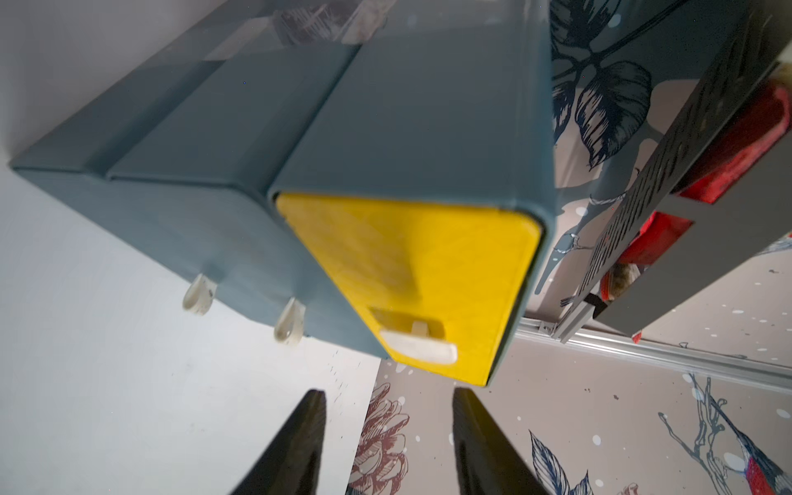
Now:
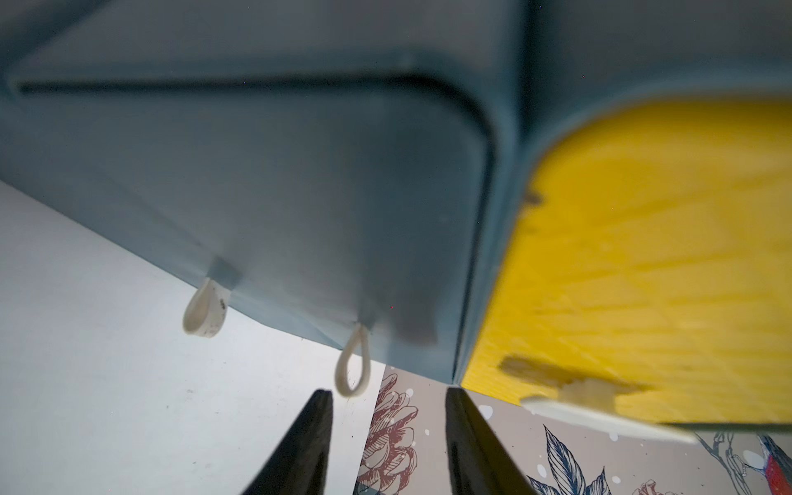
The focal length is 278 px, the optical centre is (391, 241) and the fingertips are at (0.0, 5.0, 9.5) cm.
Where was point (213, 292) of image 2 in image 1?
[204, 284]
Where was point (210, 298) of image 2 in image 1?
[201, 288]
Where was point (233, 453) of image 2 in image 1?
[224, 424]
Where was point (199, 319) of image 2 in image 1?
[193, 301]
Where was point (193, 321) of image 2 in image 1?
[189, 303]
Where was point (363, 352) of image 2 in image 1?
[295, 314]
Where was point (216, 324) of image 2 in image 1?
[205, 306]
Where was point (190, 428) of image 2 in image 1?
[189, 396]
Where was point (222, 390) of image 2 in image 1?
[214, 370]
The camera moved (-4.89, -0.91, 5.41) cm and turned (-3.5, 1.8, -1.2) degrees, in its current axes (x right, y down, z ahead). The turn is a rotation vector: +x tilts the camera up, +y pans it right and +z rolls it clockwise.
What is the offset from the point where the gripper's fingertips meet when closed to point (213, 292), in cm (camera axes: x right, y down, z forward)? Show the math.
Same point in image 1: (204, 284)
Lens distortion: small
Corrected for the turn = (204, 284) rotated by (3.5, -1.8, 1.2) degrees = (192, 263)
Parallax in y = 263 - 292 = -29 px
Pixels from centre = 263 - 241 = 22 px
Depth = (focal length * move down - pixels from centre * move ahead) / parallax = (278 * (-0.91) - 22 * 5.41) / (-29) = (-252.98 - 119.02) / (-29) = -372 / (-29) = 12.8 cm
Right of the camera = (x - centre x) * depth / focal length = (213 - 391) * 12.8 / 278 = -8.2 cm
Down from the camera = (y - centre y) * depth / focal length = (292 - 241) * 12.8 / 278 = 2.3 cm
Offset = (right, down, depth) - fingertips = (-8.2, 2.3, 12.8) - (0.0, 5.0, 9.5) = (-8.2, -2.7, 3.3) cm
Is that point where the fingertips would close? no
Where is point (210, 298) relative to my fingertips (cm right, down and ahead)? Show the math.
Same point in image 1: (201, 288)
Lens distortion: small
Corrected for the turn = (201, 288) rotated by (3.5, -1.8, 1.2) degrees = (189, 267)
Parallax in y = 267 - 298 = -31 px
Pixels from centre = 267 - 241 = 26 px
Depth = (focal length * move down - pixels from centre * move ahead) / parallax = (278 * (-0.91) - 26 * 5.41) / (-31) = (-252.98 - 140.66) / (-31) = -393.64 / (-31) = 12.7 cm
Right of the camera ~ -8.2 cm
Down from the camera ~ 2.4 cm
Offset = (right, down, depth) - fingertips = (-8.2, 2.4, 12.7) - (0.0, 5.0, 9.5) = (-8.2, -2.6, 3.2) cm
Is that point where the fingertips would close? no
